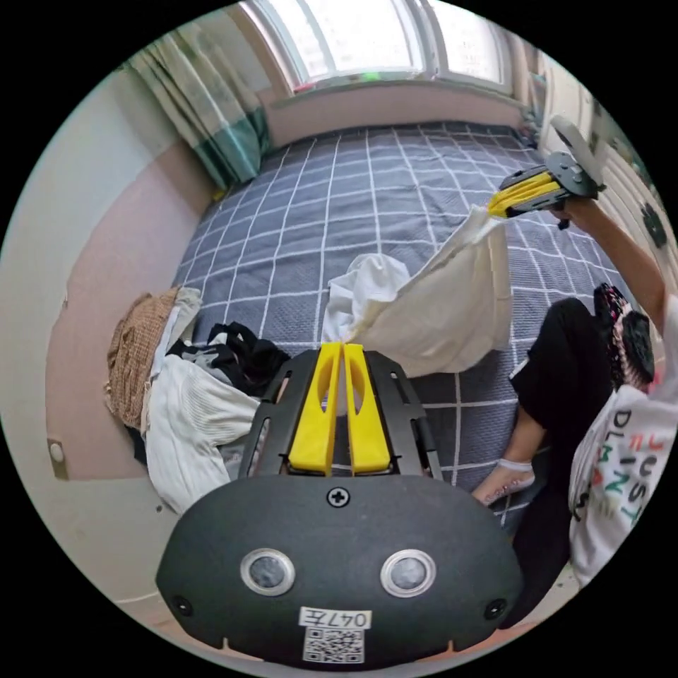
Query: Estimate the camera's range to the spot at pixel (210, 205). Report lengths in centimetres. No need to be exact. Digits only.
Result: 105
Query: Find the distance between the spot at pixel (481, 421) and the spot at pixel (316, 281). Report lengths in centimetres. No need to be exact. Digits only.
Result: 64
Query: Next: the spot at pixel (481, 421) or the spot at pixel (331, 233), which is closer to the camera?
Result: spot at pixel (481, 421)
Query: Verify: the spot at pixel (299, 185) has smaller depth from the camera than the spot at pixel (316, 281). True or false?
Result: False
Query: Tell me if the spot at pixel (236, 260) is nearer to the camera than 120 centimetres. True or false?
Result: True
